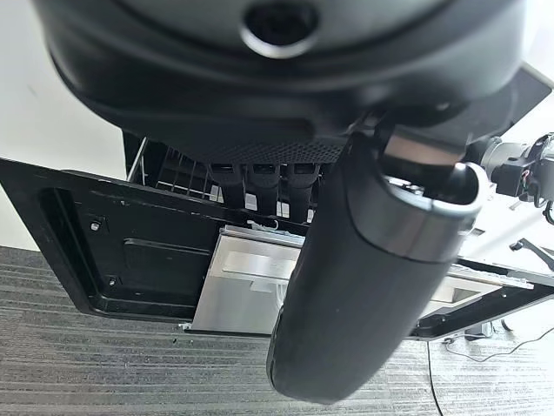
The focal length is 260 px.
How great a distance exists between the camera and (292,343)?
0.287 feet

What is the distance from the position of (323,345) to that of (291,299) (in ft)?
0.055

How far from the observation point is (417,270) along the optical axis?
0.060 metres

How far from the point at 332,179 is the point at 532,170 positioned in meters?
0.449

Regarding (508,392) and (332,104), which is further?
(508,392)

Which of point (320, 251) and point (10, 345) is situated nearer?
point (320, 251)

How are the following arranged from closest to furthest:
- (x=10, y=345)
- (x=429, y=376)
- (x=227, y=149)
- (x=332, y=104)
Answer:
(x=332, y=104)
(x=227, y=149)
(x=10, y=345)
(x=429, y=376)

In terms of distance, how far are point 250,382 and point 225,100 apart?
2.463 feet

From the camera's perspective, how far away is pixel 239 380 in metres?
0.641

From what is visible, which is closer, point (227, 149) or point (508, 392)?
point (227, 149)

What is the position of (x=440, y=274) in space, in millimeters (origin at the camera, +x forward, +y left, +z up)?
(63, -41, -17)

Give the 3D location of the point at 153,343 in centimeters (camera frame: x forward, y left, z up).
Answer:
(63.4, 29.6, -32.5)

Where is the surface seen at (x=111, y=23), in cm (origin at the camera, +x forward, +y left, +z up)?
(4.5, 2.7, 3.0)

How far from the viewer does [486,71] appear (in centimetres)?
4.6

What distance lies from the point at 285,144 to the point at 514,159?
1.500 feet

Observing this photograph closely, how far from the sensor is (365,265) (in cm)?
6.4

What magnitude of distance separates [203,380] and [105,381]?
20.5cm

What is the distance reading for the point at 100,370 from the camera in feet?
1.882

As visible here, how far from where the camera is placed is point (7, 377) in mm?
518

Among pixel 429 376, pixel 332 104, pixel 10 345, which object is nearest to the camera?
pixel 332 104

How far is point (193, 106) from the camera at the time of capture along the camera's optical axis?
57 millimetres

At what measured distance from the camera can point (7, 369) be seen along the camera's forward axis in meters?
0.525

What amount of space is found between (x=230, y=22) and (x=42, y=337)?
0.795 metres
